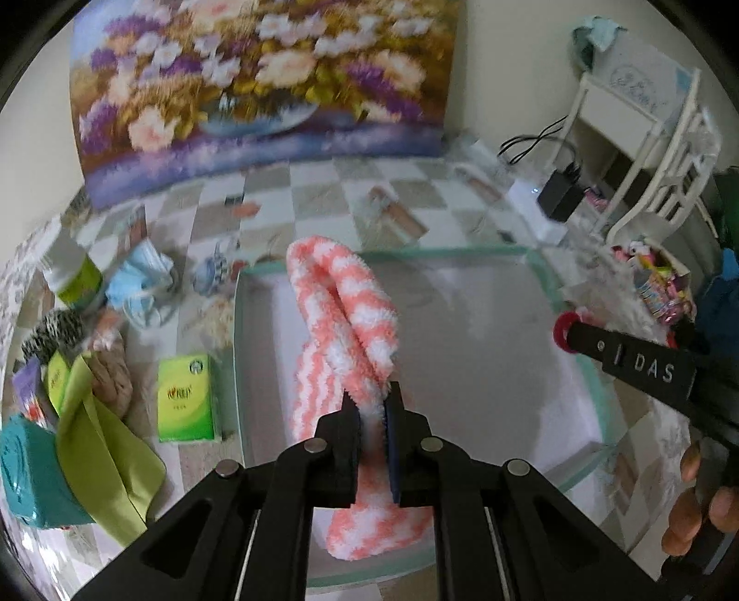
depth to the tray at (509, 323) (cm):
25.3
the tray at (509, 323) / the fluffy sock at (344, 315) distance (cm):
19.1
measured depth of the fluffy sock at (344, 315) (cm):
13.2
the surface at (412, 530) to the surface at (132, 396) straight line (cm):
23.9
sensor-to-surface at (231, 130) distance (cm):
29.9
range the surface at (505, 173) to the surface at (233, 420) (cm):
54.6
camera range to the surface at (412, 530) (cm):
9.6
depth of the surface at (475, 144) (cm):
44.8
